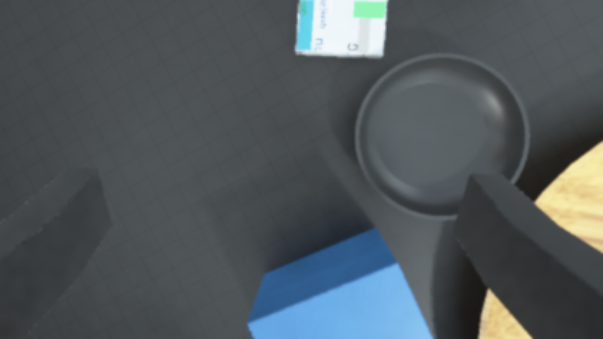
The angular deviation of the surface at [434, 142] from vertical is 90°.
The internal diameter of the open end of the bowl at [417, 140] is 8.2 centimeters.
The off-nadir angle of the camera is 7°.
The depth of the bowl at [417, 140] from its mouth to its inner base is 1.6 centimeters.
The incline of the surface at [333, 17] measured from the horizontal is 0°.
